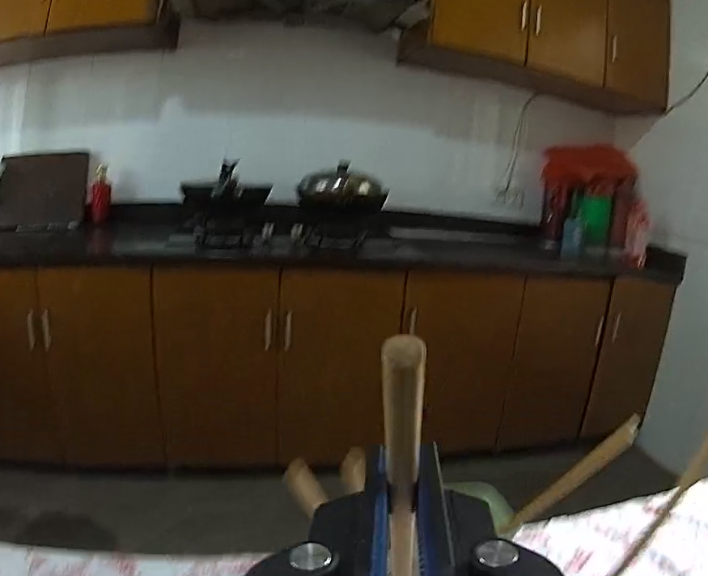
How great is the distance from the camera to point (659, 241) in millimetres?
1764

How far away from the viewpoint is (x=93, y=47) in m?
1.476

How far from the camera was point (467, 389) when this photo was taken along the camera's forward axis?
5.134ft

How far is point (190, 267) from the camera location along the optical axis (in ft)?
4.281

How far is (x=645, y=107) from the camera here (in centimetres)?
172.7

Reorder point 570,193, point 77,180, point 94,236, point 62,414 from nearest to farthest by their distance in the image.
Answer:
point 62,414 → point 94,236 → point 77,180 → point 570,193

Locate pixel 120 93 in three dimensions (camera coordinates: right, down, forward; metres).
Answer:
(-0.887, -0.745, 1.635)

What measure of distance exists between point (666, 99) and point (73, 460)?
8.526 feet

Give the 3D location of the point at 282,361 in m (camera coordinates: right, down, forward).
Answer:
(-0.207, 0.210, 1.419)

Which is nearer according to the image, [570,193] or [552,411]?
[552,411]

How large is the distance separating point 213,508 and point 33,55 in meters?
1.728

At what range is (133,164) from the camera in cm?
170.5

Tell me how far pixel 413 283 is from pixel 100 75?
1412 millimetres

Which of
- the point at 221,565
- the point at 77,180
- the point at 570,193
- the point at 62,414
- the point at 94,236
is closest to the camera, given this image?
the point at 221,565

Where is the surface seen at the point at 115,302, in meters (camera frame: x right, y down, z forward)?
(-0.669, 0.027, 1.279)

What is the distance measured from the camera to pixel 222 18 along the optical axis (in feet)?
5.256

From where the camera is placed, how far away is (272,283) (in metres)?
1.361

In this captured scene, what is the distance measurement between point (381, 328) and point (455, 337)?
9.62 inches

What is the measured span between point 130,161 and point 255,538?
4.506 ft

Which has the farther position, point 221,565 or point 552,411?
point 552,411

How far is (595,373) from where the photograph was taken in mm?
1659

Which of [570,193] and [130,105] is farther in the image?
[570,193]

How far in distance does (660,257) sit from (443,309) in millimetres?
988
